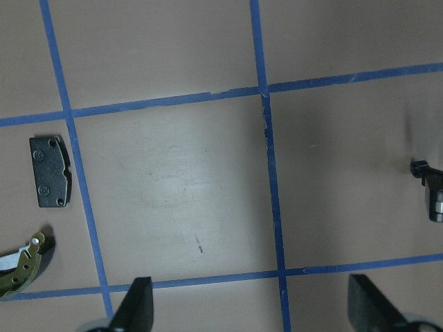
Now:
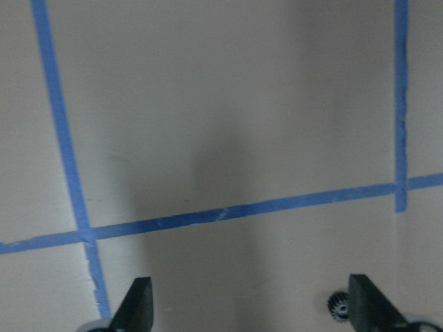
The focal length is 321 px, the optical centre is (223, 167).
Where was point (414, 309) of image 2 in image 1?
out of view
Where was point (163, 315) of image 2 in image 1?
[306, 149]
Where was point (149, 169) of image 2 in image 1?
[309, 45]
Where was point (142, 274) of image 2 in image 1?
[296, 119]
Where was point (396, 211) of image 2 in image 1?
out of view
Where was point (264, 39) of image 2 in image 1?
out of view
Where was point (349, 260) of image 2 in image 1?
out of view
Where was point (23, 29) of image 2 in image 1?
out of view
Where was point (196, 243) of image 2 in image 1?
[334, 98]
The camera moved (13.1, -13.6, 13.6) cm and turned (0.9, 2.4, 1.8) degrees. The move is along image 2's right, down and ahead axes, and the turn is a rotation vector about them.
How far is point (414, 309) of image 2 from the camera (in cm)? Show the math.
In image 1: out of view, so can't triangulate
Estimated depth ≈ 26.4 cm
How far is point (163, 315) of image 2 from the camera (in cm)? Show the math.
In image 1: (306, 149)
Lens distortion: small
With the camera's turn undone = (306, 149) rotated by (-0.9, -2.4, -1.8) degrees = (291, 152)
Disparity in y = 152 - 315 = -163 px
Pixels from centre = 152 - 167 = -15 px
Depth = (focal length * move down - pixels from centre * move ahead) / disparity = (321 * (-13.6) - (-15) * 13.6) / (-163) = (-4365.6 - (-204)) / (-163) = -4161.6 / (-163) = 25.5 cm
